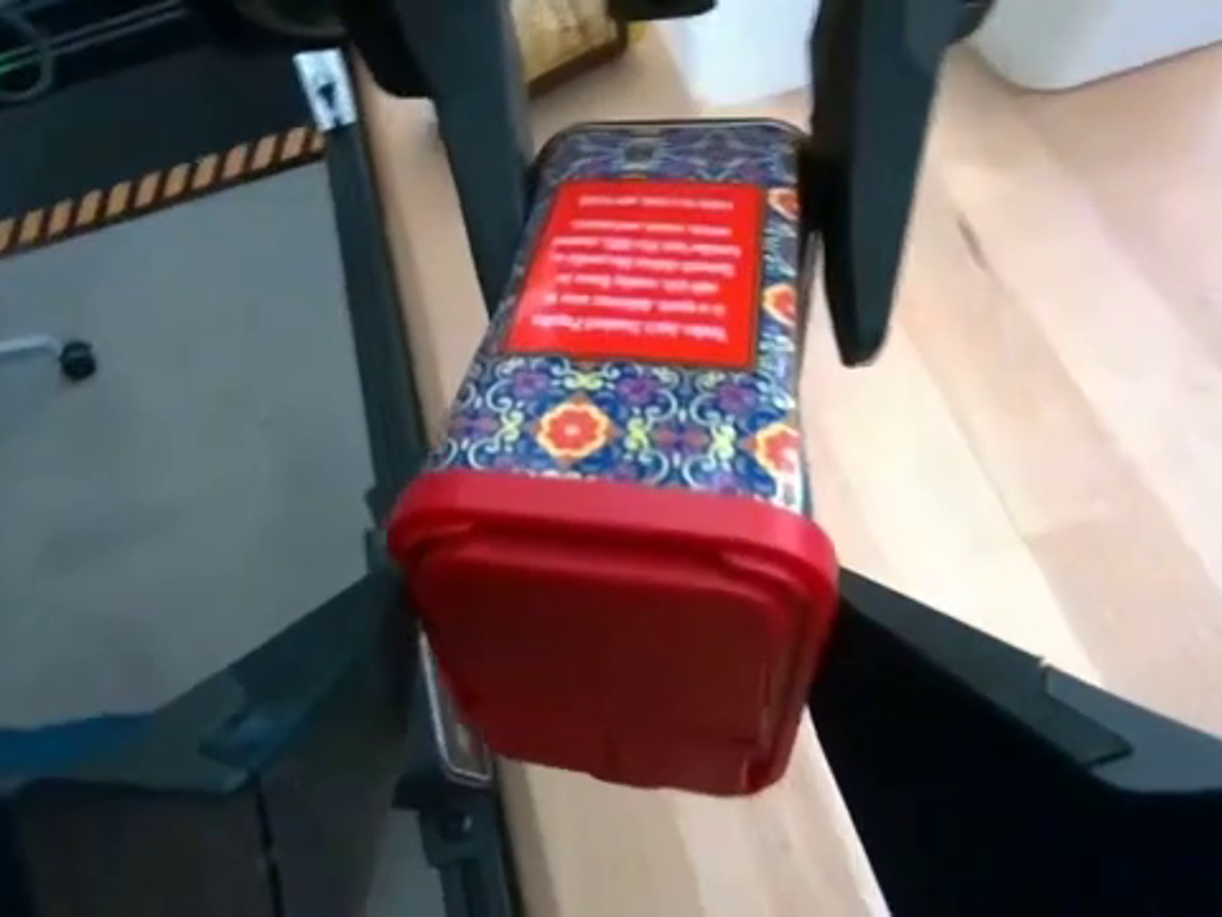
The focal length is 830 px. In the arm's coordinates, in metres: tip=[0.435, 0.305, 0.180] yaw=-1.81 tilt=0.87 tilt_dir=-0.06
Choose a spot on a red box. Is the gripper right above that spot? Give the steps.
Red box: at (612, 546)
Going straight down, the gripper lands at: (603, 602)
Error right in the image ≈ 0.004 m
Error up in the image ≈ -0.005 m, ignoring height (the point only appears above the landing spot because of the viewpoint)
Image right, in the arm's axes = (cos(yaw), sin(yaw)) = (cos(-1.81), sin(-1.81)) = (-0.237, -0.972)
Image up, in the arm's axes = (-sin(yaw), cos(yaw)) = (0.972, -0.237)
Move = error right · image right + error up · image up = 0.004 · (-0.237, -0.972) + (-0.005) · (0.972, -0.237) = (-0.006, -0.003) m
New position = tip + move = (0.435, 0.305) + (-0.006, -0.003) = (0.429, 0.302) m
Length of the move = √((-0.006)² + (-0.003)²) = 0.007 m
Lined up (within 0.02 m)? 0.007 < 0.02, so yes
